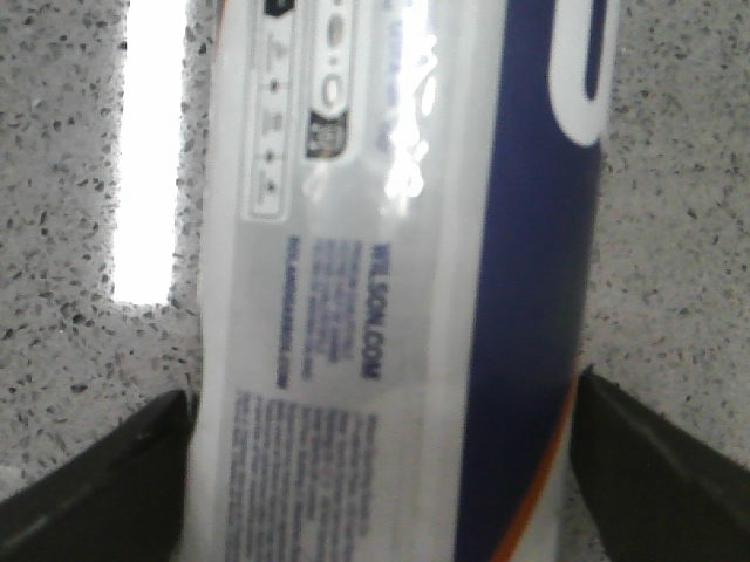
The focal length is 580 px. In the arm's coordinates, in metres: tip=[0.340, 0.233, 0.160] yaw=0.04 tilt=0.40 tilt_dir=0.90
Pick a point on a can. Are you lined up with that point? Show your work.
Can: pixel (404, 155)
Spot straight below the gripper: (386, 425)
Offset right in the picture ~ -0.007 m, ignoring height (the point only appears right of the landing spot because of the viewpoint)
Offset up in the picture ~ 0.049 m
Picture right, in the arm's axes = (cos(yaw), sin(yaw)) = (cos(0.04), sin(0.04)) = (0.999, 0.040)
Picture up, in the arm's axes = (-sin(yaw), cos(yaw)) = (-0.040, 0.999)
Move = offset right * picture right + offset up * picture up = -0.007 * (0.999, 0.040) + 0.049 * (-0.040, 0.999) = (-0.009, 0.049) m
Goal = tip + move = (0.340, 0.233) + (-0.009, 0.049) = (0.331, 0.282) m
Distance to move = sqrt((-0.009)**2 + 0.049**2) = 0.050 m
Lined up (within 0.02 m)? 0.050 >= 0.02, so no
